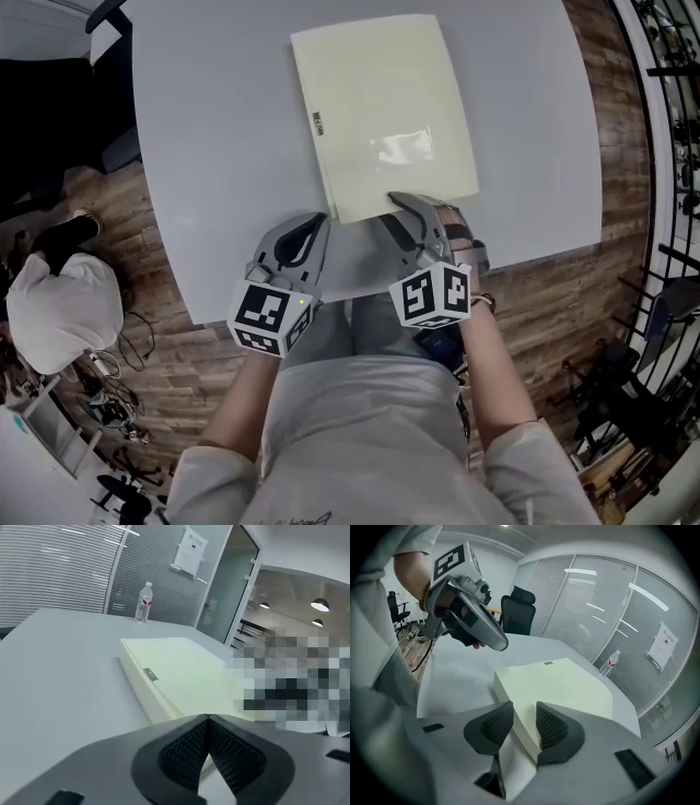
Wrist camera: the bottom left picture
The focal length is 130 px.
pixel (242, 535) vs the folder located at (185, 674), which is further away Pixel (242, 535) is farther.
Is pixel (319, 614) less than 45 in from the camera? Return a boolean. false
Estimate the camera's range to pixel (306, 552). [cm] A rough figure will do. Pixel (306, 552) sits about 99 cm away.
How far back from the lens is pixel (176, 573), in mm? Maybe 1248 mm.
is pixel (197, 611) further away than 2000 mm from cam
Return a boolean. false
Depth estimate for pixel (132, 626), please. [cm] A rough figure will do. Somewhere near 65 cm.
